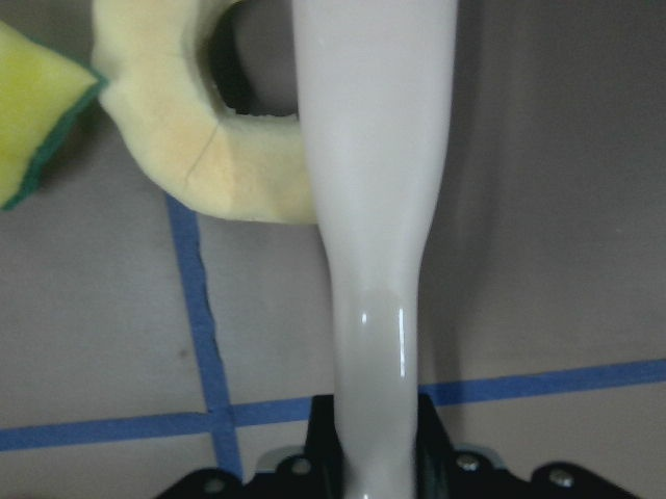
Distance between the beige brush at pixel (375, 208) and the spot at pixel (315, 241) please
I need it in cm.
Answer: 6.0 cm
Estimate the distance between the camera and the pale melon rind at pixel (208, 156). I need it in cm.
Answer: 14.1 cm
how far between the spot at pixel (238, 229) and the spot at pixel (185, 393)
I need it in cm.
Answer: 6.9 cm
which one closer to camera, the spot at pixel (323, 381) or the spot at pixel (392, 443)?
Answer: the spot at pixel (392, 443)
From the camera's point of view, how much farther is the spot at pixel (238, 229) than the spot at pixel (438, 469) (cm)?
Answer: 5.7 cm
